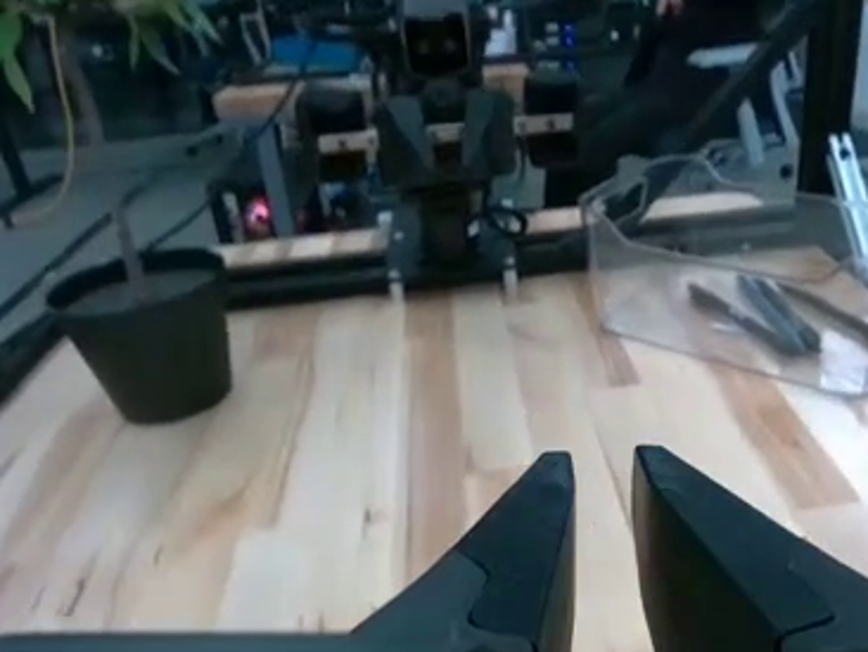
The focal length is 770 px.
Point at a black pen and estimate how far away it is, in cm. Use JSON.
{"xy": [764, 295], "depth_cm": 53.8}
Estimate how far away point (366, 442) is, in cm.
51.2
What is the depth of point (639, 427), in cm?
50.4
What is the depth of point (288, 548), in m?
0.42
